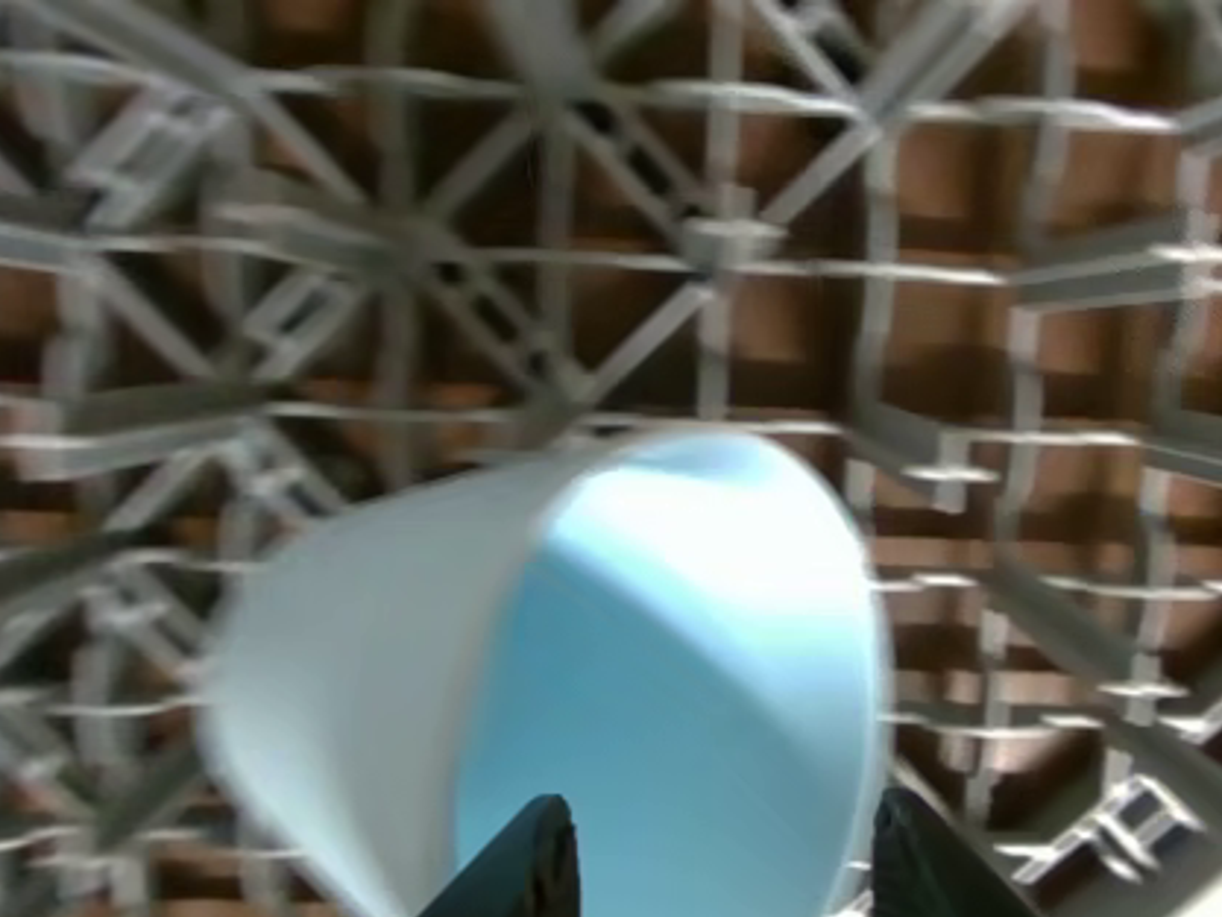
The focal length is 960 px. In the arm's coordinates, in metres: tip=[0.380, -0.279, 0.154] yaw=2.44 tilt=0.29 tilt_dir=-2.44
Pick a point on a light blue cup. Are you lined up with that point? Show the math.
Light blue cup: at (578, 625)
Spot straight below the gripper: (687, 693)
Offset right in the picture ≈ -0.018 m
Offset up in the picture ≈ 0.009 m
Picture right, in the arm's axes = (cos(yaw), sin(yaw)) = (cos(2.44), sin(2.44)) = (-0.764, 0.645)
Picture up, in the arm's axes = (-sin(yaw), cos(yaw)) = (-0.645, -0.764)
Move = offset right × picture right + offset up × picture up = -0.018 × (-0.764, 0.645) + 0.009 × (-0.645, -0.764) = (0.008, -0.018) m
Goal = tip + move = (0.380, -0.279) + (0.008, -0.018) = (0.388, -0.297) m
Length of the move = √(0.008² + (-0.018)²) = 0.01970 m
Lined up (within 0.02 m)? 0.01970 < 0.02, so yes
